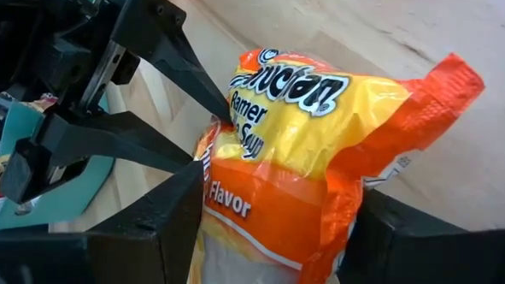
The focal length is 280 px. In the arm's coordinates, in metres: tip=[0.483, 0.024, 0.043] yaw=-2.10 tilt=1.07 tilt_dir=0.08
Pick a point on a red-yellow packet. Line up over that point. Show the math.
Red-yellow packet: at (325, 133)
Going straight down, the gripper lands at: (266, 178)
Offset right in the picture ≈ 0.039 m
Offset up in the picture ≈ -0.001 m
Picture right, in the arm's axes = (cos(yaw), sin(yaw)) = (cos(-2.10), sin(-2.10)) = (-0.505, -0.863)
Picture up, in the arm's axes = (-sin(yaw), cos(yaw)) = (0.863, -0.505)
Move = offset right * picture right + offset up * picture up = 0.039 * (-0.505, -0.863) + (-0.001) * (0.863, -0.505) = (-0.021, -0.033) m
Goal = tip + move = (0.483, 0.024) + (-0.021, -0.033) = (0.462, -0.009) m
Length of the move = sqrt((-0.021)^2 + (-0.033)^2) = 0.039 m
Lined up before the move (within 0.02 m)? 0.039 >= 0.02, so no
